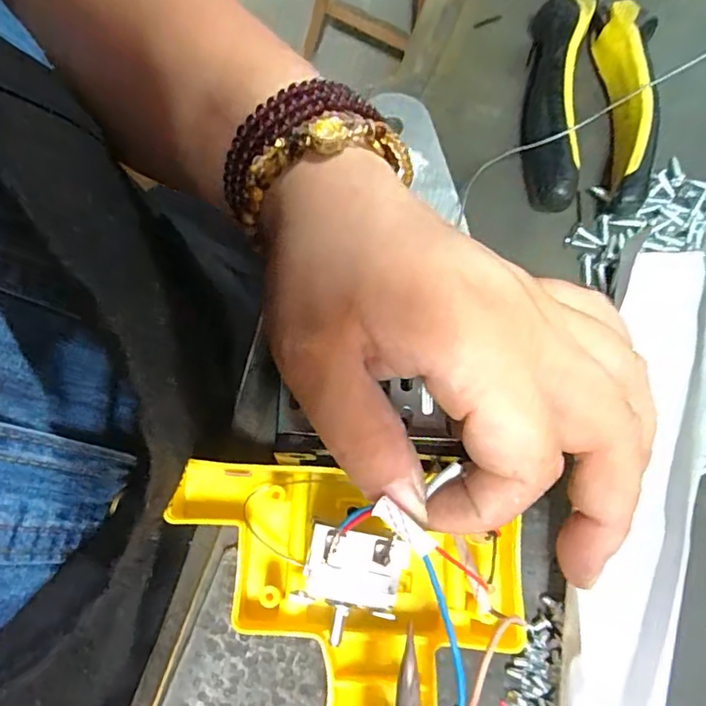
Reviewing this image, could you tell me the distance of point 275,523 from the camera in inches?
8.01

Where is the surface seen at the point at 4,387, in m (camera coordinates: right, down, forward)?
(-0.090, 0.010, 0.132)

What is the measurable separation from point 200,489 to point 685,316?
212 millimetres

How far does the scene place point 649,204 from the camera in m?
0.253

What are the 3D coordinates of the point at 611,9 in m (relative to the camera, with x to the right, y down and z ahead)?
(0.111, -0.147, 0.266)

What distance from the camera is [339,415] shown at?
0.487 feet

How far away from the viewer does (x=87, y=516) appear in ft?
0.509

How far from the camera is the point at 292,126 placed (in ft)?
0.559

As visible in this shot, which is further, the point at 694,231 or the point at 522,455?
the point at 694,231

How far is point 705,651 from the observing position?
8.11 inches

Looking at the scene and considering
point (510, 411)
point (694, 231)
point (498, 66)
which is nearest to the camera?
point (510, 411)

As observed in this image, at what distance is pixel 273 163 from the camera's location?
0.167m

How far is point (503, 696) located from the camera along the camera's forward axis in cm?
19.2

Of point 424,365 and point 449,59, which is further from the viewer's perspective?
point 449,59

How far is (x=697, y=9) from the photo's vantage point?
0.296 m

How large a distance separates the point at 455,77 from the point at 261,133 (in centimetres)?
13.6

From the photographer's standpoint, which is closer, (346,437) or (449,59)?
(346,437)

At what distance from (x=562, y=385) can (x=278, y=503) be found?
113 mm

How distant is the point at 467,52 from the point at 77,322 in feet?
0.725

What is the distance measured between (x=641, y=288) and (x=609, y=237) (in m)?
0.026

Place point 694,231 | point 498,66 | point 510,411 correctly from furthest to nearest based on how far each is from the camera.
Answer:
1. point 498,66
2. point 694,231
3. point 510,411

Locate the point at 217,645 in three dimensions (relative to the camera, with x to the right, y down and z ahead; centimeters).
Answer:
(-5.2, 11.2, 19.1)

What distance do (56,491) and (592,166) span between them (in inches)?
10.18
